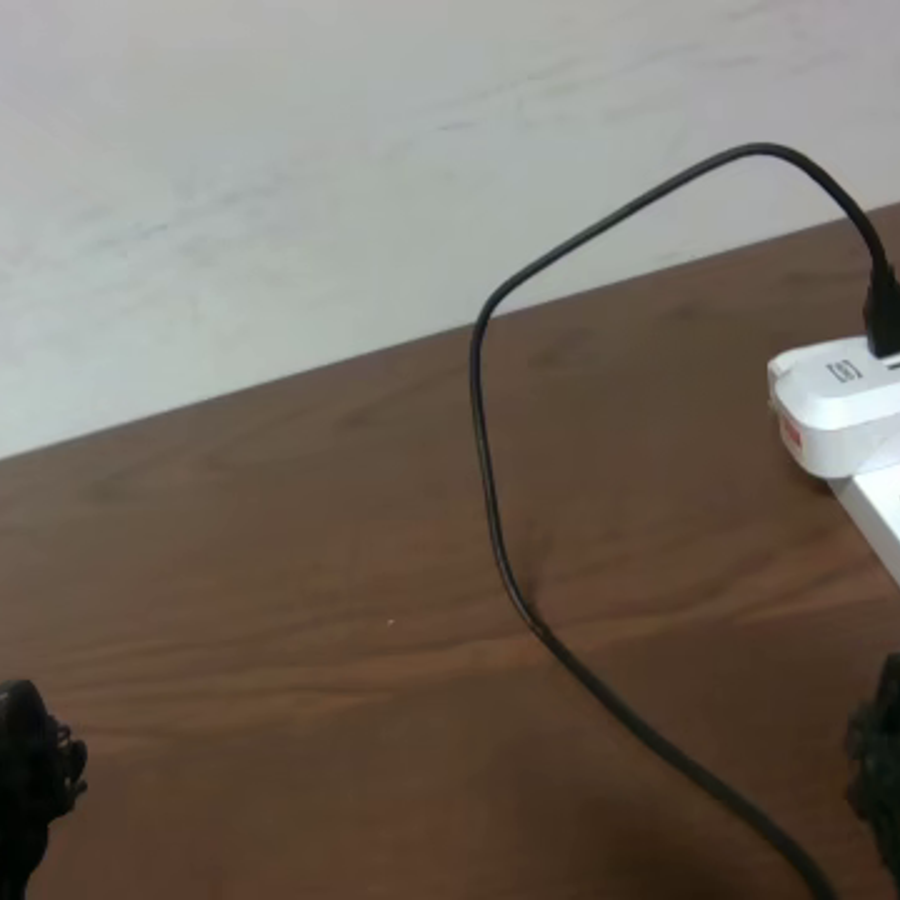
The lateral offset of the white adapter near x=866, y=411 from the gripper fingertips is 157 millimetres to the right.
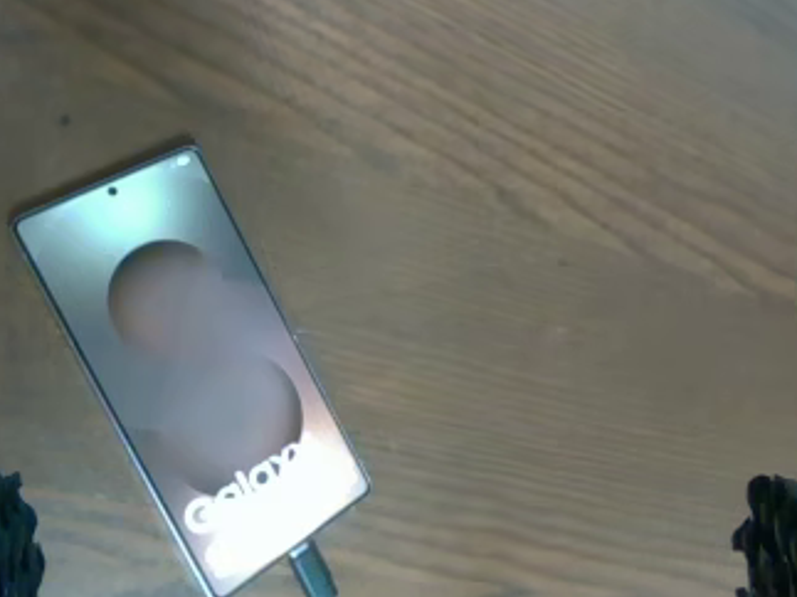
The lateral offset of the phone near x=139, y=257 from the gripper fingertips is 101 millimetres to the left.
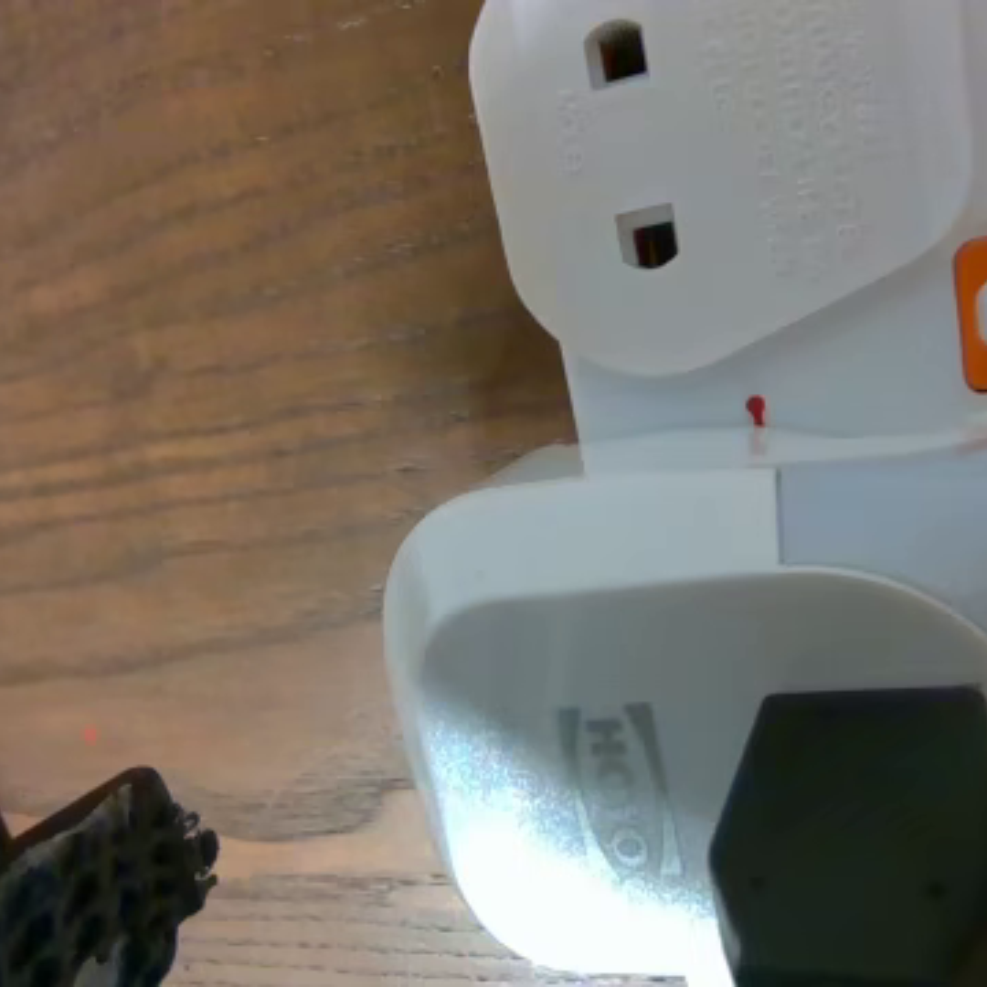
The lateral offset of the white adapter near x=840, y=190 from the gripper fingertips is 25 millimetres to the right.
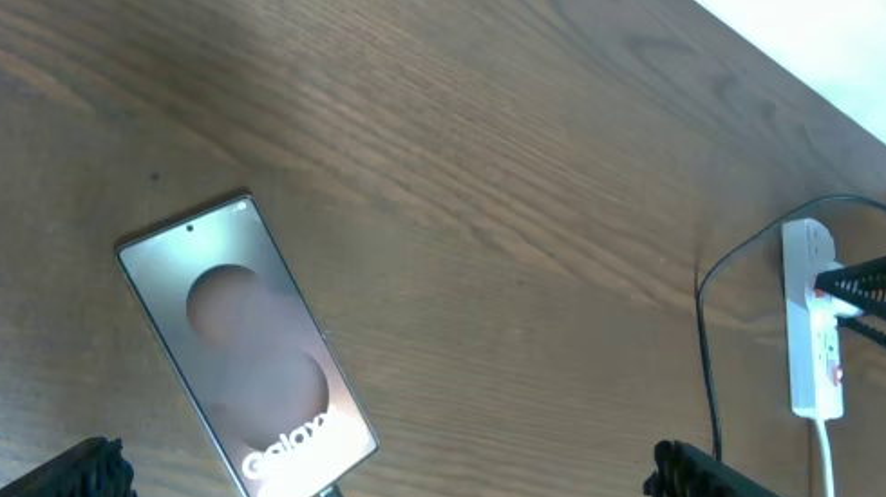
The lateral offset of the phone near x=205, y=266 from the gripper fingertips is 103 millimetres to the left.
